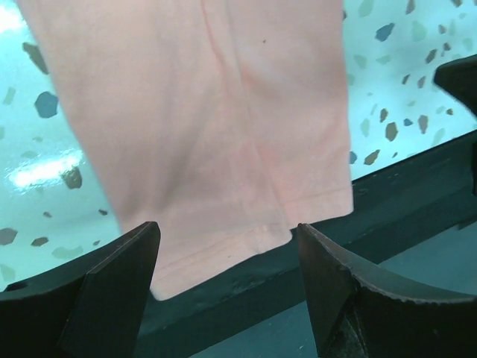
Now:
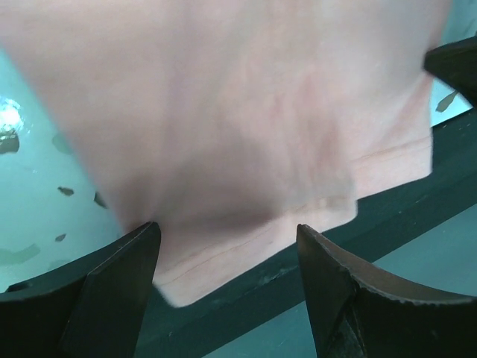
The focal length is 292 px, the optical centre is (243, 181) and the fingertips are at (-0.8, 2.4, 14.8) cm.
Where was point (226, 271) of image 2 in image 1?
[195, 277]
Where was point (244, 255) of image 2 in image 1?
[209, 265]
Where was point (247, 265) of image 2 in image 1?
[211, 274]
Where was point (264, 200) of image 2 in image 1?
[222, 224]
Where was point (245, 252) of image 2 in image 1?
[210, 263]
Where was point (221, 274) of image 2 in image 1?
[192, 279]
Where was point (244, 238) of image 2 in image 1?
[209, 251]
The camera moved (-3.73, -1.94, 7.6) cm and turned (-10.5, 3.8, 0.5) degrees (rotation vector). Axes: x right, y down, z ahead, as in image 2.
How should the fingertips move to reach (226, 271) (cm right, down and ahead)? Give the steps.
In image 1: (195, 277)
Lens distortion: small
With the camera's turn undone = (195, 277) rotated by (10.5, -3.8, -0.5) degrees = (178, 222)
Shift in y = 222 − 271 = -49 px
Pixels from centre = 222 − 181 = 41 px
Depth = (focal length × move down − pixels from centre × move ahead) ÷ shift = (292 × (-1.94) − 41 × 7.6) ÷ (-49) = (-566.48 − 311.6) ÷ (-49) = -878.08 ÷ (-49) = 17.9 cm
Right of the camera = (x − centre x) × depth ÷ focal length = (226 − 243) × 17.9 ÷ 292 = -1.0 cm
Down from the camera = (y − centre y) × depth ÷ focal length = (271 − 181) × 17.9 ÷ 292 = 5.5 cm
From the fingertips = (right, down, depth) − fingertips = (-1.0, 5.5, 17.9) − (-0.8, 2.4, 14.8) = (-0.2, 3.1, 3.1) cm
If I closed now, would that point be between the fingertips? no
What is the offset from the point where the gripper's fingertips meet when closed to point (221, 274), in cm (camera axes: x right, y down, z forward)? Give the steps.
In image 1: (192, 279)
Lens distortion: small
With the camera's turn undone = (192, 279) rotated by (10.5, -3.8, -0.5) degrees = (175, 224)
Shift in y = 224 − 274 = -50 px
Pixels from centre = 224 − 181 = 43 px
Depth = (focal length × move down − pixels from centre × move ahead) ÷ shift = (292 × (-1.94) − 43 × 7.6) ÷ (-50) = (-566.48 − 326.8) ÷ (-50) = -893.28 ÷ (-50) = 17.9 cm
Right of the camera = (x − centre x) × depth ÷ focal length = (221 − 243) × 17.9 ÷ 292 = -1.3 cm
Down from the camera = (y − centre y) × depth ÷ focal length = (274 − 181) × 17.9 ÷ 292 = 5.7 cm
From the fingertips = (right, down, depth) − fingertips = (-1.3, 5.7, 17.9) − (-0.8, 2.4, 14.8) = (-0.5, 3.3, 3.1) cm
If I closed now, would that point be between the fingertips? no
